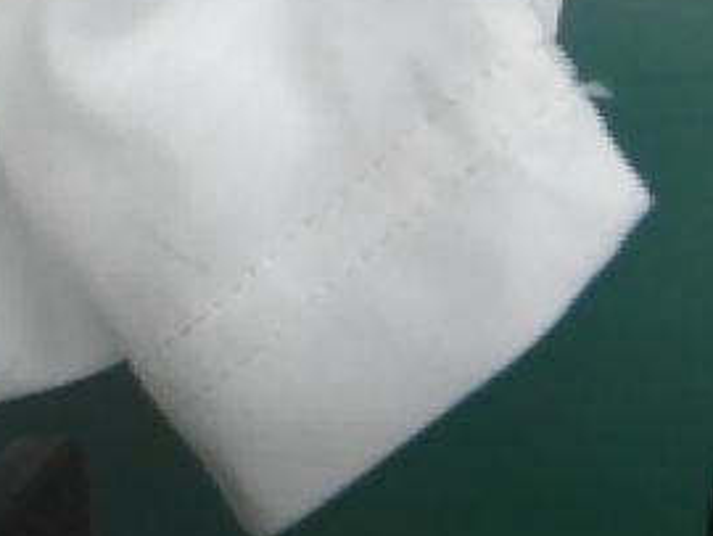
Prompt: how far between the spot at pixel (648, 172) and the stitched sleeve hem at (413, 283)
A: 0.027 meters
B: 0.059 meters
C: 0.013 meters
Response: B

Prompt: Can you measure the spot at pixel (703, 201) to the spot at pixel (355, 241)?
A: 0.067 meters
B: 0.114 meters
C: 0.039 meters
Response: A

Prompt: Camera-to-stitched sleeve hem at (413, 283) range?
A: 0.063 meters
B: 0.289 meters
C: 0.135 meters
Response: C

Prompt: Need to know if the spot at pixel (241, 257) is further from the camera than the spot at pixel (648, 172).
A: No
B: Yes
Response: A

